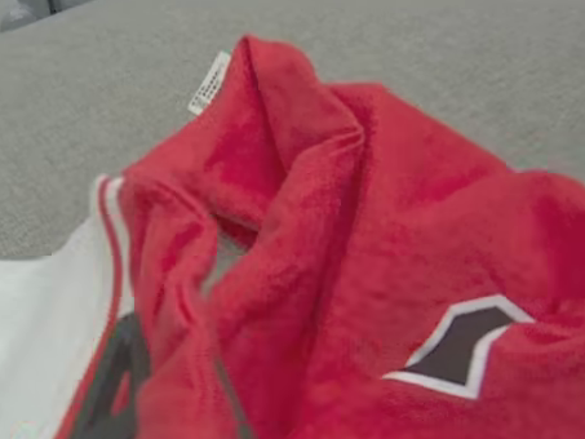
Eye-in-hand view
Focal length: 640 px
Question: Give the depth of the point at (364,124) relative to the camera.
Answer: 19.0 cm.

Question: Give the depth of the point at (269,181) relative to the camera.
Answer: 20.8 cm.

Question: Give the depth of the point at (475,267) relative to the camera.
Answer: 17.0 cm.

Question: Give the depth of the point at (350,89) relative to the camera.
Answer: 20.4 cm.

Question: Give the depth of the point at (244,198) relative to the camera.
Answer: 20.3 cm.

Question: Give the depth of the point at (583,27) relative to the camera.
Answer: 33.4 cm.

